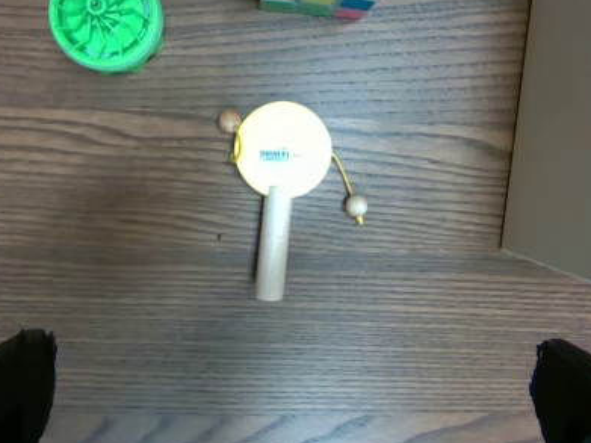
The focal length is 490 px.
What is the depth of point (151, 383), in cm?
26.2
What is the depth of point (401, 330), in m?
0.276
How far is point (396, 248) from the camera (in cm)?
27.3
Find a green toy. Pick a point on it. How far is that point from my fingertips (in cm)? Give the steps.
Where the fingertips would meet: at (291, 354), depth ≈ 9.5 cm
Green toy: at (105, 0), depth ≈ 22.5 cm
Forward = object depth − fingertip depth = 22.5 − 9.5 = 13.0 cm
Right of the fingertips ≈ -8.7 cm
Down from the fingertips ≈ -11.7 cm
Straight-line distance = √(forward² + right² + down²) = √(13.0² + (-8.7)² + (-11.7)²) = 19.5 cm
